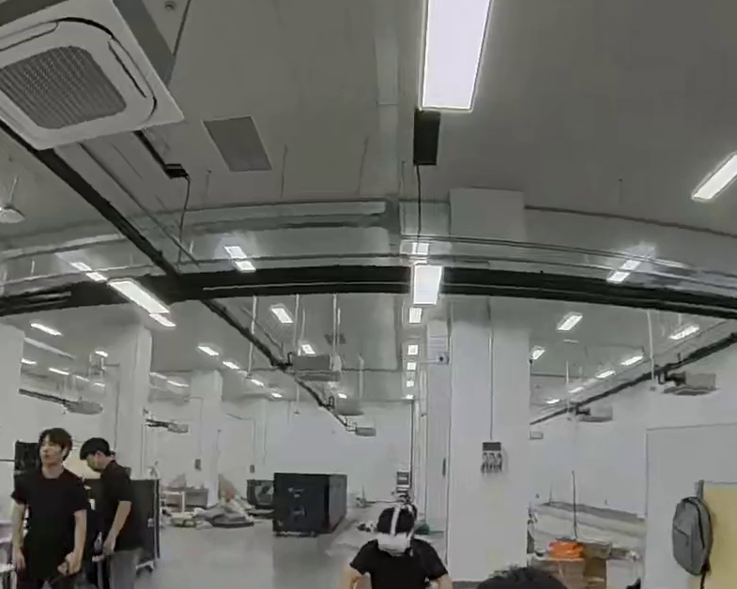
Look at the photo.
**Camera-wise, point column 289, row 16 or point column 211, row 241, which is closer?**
point column 289, row 16

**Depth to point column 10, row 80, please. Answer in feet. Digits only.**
7.5

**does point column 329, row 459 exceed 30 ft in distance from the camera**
No

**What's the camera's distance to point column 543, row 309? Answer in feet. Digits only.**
22.7

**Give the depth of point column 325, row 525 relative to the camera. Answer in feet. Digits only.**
22.0

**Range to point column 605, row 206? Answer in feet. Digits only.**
23.2

